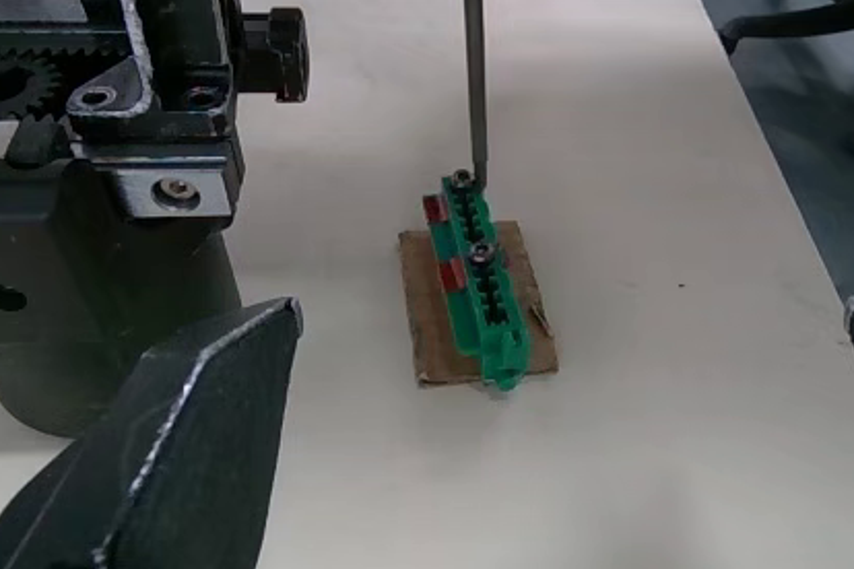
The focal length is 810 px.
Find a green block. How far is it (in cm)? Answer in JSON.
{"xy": [487, 326], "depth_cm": 14.8}
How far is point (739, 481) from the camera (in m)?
0.14
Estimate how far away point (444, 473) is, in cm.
14.4
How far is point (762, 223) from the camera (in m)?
0.19
